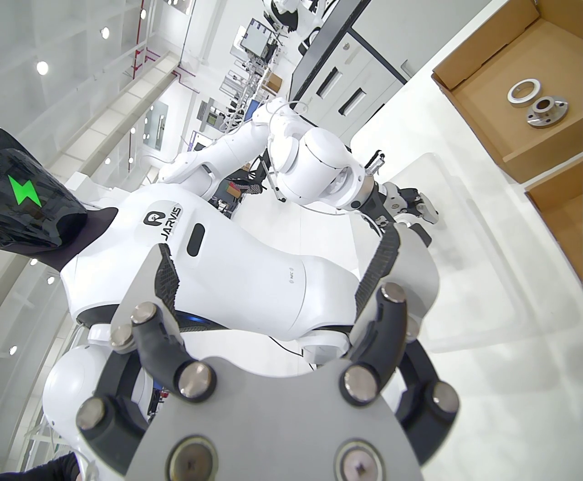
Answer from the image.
the surface at (237, 233) depth from viewpoint	47.4 centimetres
the surface at (34, 297) distance to camera	399.8 centimetres
straight-line distance the surface at (289, 330) to the surface at (300, 71)	107.2 centimetres
distance camera to the surface at (300, 71)	96.2 centimetres
camera-to-surface at (283, 171) distance	32.1 centimetres
